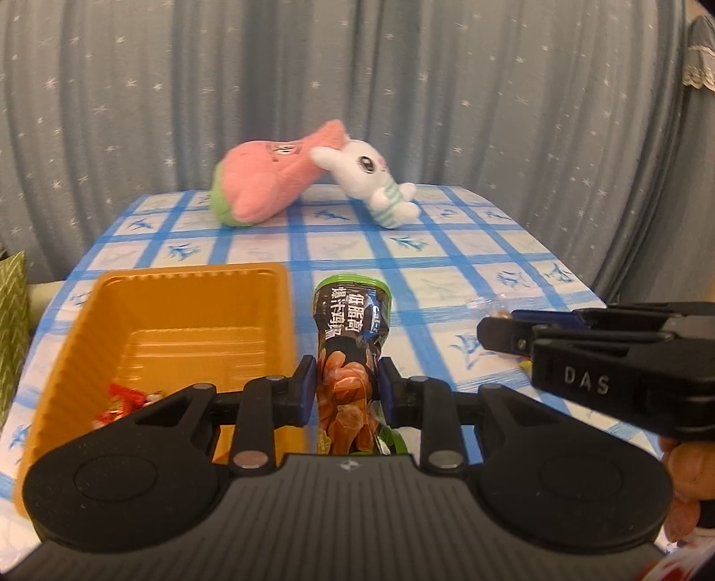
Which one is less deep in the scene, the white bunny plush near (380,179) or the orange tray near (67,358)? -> the orange tray
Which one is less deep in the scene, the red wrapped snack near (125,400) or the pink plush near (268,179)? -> the red wrapped snack
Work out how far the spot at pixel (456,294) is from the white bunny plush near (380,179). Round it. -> 22 cm
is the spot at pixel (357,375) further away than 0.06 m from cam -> yes
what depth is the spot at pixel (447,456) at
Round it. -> 6 cm
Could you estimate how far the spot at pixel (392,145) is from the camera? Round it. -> 73 cm
